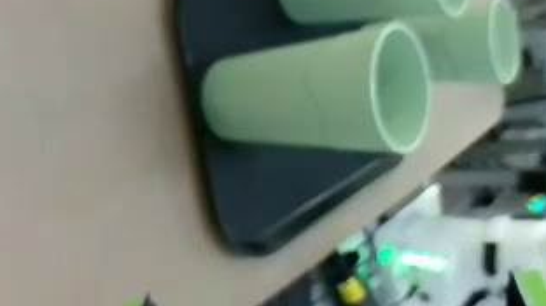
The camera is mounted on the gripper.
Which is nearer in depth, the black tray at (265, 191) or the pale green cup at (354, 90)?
the pale green cup

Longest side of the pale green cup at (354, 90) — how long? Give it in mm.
170 millimetres

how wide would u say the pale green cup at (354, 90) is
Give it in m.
0.072 metres

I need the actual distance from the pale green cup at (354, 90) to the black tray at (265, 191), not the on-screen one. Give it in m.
0.179 metres

